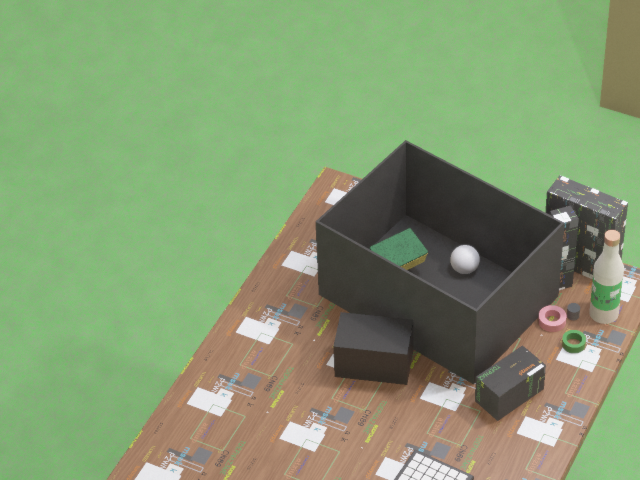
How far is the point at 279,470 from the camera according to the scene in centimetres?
382.9

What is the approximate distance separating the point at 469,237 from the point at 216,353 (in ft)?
1.963

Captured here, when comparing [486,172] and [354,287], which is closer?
[354,287]

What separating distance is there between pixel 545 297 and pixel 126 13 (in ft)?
8.246

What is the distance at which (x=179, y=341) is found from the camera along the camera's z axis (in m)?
5.237

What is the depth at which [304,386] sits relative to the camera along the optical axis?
397.2 cm

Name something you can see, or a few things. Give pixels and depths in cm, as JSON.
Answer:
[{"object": "sponge", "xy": [402, 249], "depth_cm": 411.0}, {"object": "box", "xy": [373, 348], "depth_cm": 391.0}]

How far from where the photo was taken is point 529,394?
391.9 cm

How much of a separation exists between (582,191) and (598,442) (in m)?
1.110

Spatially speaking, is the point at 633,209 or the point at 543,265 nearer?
the point at 543,265

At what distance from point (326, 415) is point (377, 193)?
50.7cm

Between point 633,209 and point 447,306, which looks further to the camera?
point 633,209

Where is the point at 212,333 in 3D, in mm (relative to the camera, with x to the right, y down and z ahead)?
(-222, 193, 4077)

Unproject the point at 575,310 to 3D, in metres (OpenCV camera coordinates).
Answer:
(0.524, 0.145, 4.057)

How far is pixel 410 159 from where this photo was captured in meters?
4.162

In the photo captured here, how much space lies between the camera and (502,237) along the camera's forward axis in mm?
4115

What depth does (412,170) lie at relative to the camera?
4181mm

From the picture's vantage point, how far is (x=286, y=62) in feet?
19.680
